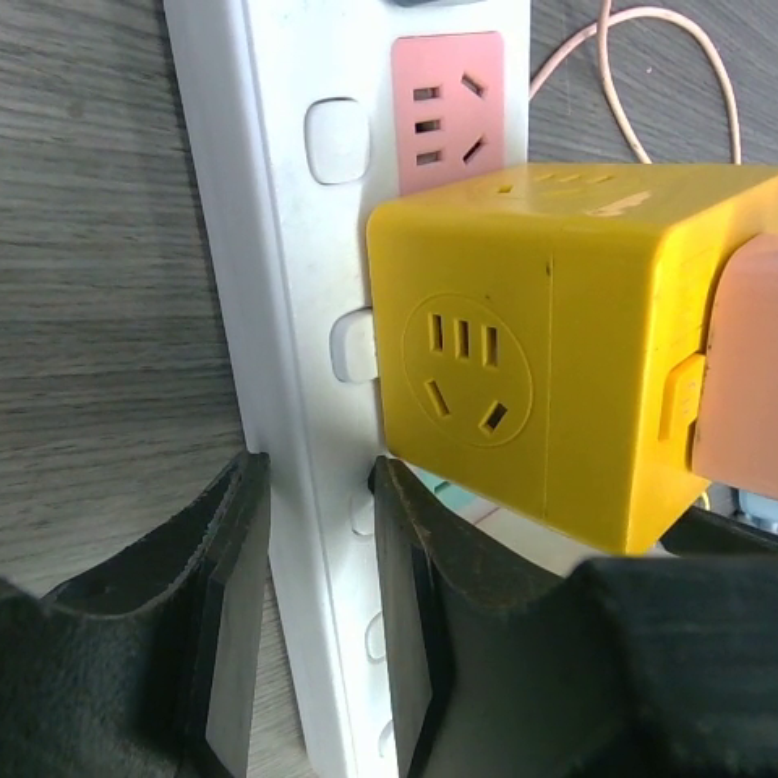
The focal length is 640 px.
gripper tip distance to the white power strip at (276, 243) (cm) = 6
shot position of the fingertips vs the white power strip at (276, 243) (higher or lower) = lower
